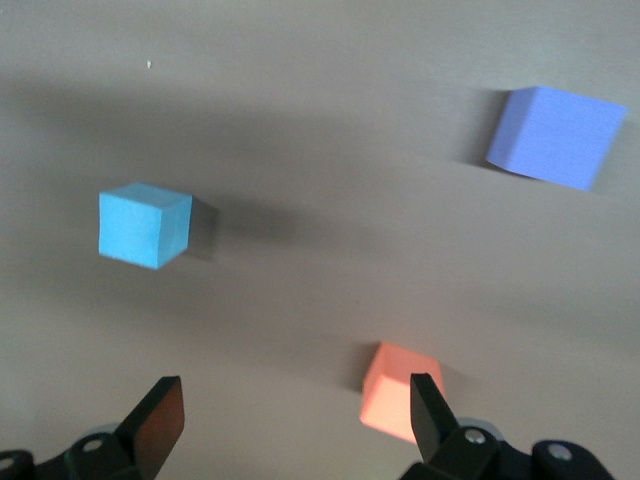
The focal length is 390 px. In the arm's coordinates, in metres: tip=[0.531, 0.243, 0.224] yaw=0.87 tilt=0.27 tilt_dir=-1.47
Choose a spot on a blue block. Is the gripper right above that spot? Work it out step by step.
Blue block: pixel (554, 137)
Going straight down, the gripper lands at: (351, 232)
Offset right in the image ≈ 0.148 m
Offset up in the image ≈ 0.092 m
Image right, in the arm's axes = (cos(yaw), sin(yaw)) = (cos(0.87), sin(0.87)) = (0.645, 0.764)
Image up, in the arm's axes = (-sin(yaw), cos(yaw)) = (-0.764, 0.645)
Move = offset right * image right + offset up * image up = 0.148 * (0.645, 0.764) + 0.092 * (-0.764, 0.645) = (0.025, 0.172) m
Target = tip + move = (0.531, 0.243) + (0.025, 0.172) = (0.556, 0.415) m
Length of the move = sqrt(0.025^2 + 0.172^2) = 0.174 m
Lined up (within 0.02 m)? 0.174 >= 0.02, so no
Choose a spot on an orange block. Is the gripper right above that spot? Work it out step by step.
Orange block: pixel (385, 412)
Going straight down, the gripper lands at: (351, 232)
Offset right in the image ≈ 0.040 m
Offset up in the image ≈ -0.162 m
Image right, in the arm's axes = (cos(yaw), sin(yaw)) = (cos(0.87), sin(0.87)) = (0.645, 0.764)
Image up, in the arm's axes = (-sin(yaw), cos(yaw)) = (-0.764, 0.645)
Move = offset right * image right + offset up * image up = 0.040 * (0.645, 0.764) + (-0.162) * (-0.764, 0.645) = (0.150, -0.074) m
Target = tip + move = (0.531, 0.243) + (0.150, -0.074) = (0.681, 0.169) m
Length of the move = sqrt(0.150^2 + (-0.074)^2) = 0.167 m
Lined up (within 0.02 m)? 0.167 >= 0.02, so no
